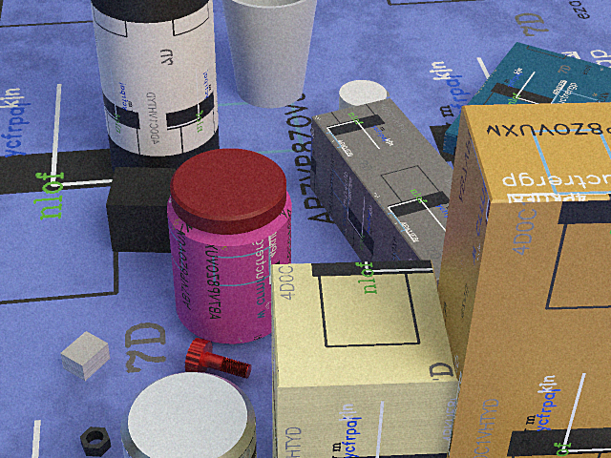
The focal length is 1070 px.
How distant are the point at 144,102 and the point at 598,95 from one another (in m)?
0.399

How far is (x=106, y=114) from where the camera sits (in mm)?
826

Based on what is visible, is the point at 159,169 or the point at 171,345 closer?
the point at 171,345

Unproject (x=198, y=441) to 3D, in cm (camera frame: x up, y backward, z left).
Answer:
(-10.1, -51.0, 5.1)

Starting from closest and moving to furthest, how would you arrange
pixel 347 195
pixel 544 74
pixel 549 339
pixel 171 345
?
1. pixel 549 339
2. pixel 171 345
3. pixel 347 195
4. pixel 544 74

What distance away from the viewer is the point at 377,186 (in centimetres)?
74.6

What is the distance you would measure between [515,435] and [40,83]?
0.659m

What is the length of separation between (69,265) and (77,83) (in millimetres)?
245

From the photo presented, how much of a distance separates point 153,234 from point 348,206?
0.145 m

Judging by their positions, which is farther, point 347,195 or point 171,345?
point 347,195

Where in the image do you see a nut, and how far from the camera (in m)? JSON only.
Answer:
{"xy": [95, 435], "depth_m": 0.660}

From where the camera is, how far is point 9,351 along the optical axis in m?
0.717

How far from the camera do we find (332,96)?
3.137 ft

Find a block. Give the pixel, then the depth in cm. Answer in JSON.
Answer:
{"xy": [139, 209], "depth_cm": 76.8}

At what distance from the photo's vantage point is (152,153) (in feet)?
2.681

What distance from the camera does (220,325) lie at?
2.319ft

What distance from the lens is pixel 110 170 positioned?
87.0 centimetres

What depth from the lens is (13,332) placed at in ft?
2.397

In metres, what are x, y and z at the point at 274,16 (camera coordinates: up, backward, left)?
(0.173, -0.869, 0.025)
